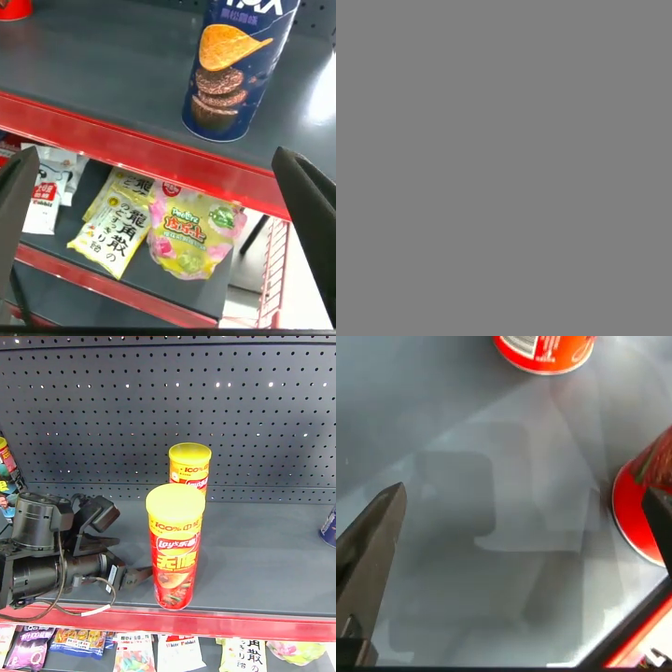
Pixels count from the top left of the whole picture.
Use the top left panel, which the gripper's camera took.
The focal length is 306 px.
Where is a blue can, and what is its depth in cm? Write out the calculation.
Location: (236, 65)
Opposite edges: (198, 52), (270, 76)
Size in pixels = √((270 - 198)² + (76 - 52)²) = 76 px
True size ≈ 5.7 cm
Depth = focal length · true size / size in pixels = 306 · 5.7 / 76 = 22.9 cm
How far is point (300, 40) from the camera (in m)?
0.425
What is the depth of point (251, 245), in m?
1.156
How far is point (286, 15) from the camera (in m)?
0.193
